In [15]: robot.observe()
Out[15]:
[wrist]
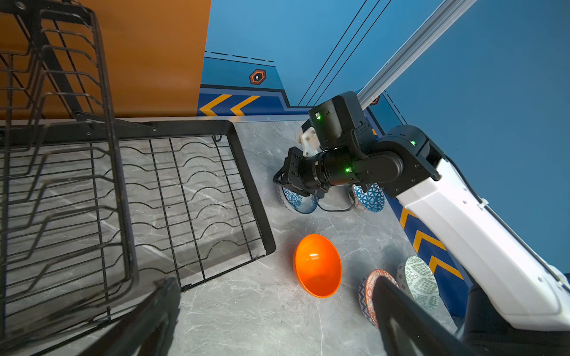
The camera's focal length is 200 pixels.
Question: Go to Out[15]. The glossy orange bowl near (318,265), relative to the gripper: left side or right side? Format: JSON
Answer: {"estimate": "right"}

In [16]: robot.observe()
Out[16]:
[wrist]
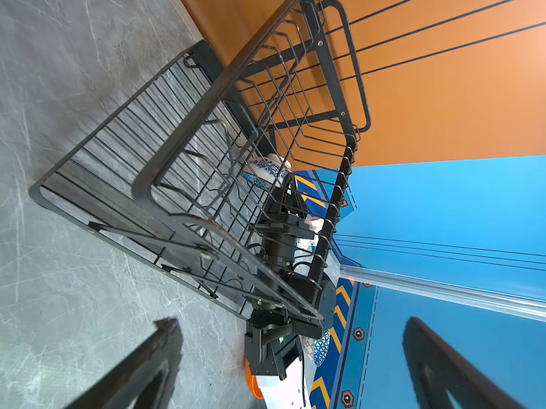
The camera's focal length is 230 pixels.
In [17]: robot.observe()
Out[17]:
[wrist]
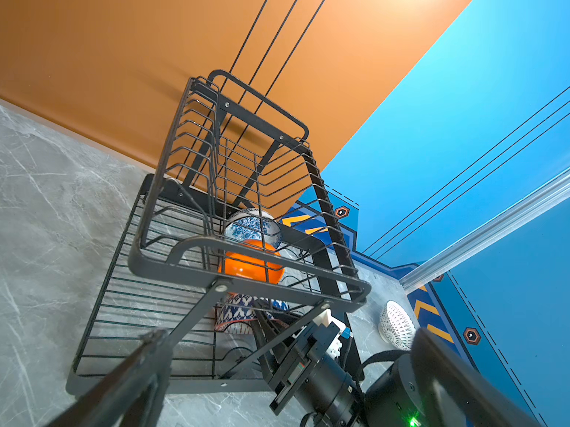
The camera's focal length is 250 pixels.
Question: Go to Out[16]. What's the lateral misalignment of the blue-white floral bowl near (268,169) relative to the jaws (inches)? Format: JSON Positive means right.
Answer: {"right_in": -1.6}

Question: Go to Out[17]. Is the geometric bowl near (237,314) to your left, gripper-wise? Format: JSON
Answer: {"estimate": true}

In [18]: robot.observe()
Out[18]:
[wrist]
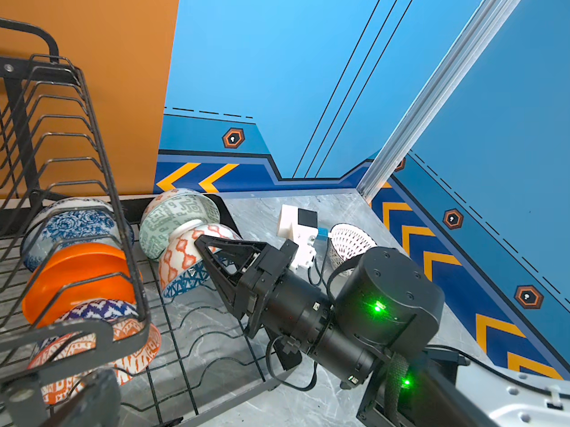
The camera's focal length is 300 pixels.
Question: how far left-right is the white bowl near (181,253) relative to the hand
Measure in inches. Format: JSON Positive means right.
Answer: {"right_in": -3.6}

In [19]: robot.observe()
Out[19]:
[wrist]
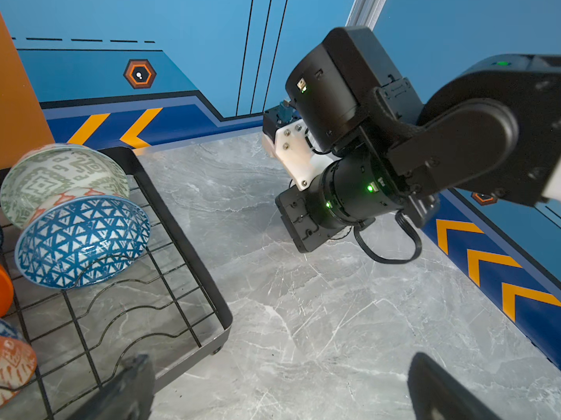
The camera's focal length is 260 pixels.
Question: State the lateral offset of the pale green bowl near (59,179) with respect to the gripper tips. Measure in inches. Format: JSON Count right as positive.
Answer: {"right_in": -11.0}

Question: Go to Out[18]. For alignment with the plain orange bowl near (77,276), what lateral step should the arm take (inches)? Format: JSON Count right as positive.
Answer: {"right_in": -7.7}

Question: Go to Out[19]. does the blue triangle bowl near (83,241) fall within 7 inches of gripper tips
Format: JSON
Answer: {"estimate": false}

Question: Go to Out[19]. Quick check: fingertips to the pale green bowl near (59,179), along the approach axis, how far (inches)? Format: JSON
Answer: {"estimate_in": 10.3}

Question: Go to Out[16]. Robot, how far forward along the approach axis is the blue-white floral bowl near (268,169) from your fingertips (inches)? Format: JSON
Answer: {"estimate_in": 12.5}

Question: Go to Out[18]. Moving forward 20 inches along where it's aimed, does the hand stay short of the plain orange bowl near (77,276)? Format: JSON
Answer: {"estimate": false}

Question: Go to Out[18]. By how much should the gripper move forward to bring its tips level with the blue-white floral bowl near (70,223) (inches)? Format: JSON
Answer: {"estimate_in": 9.5}

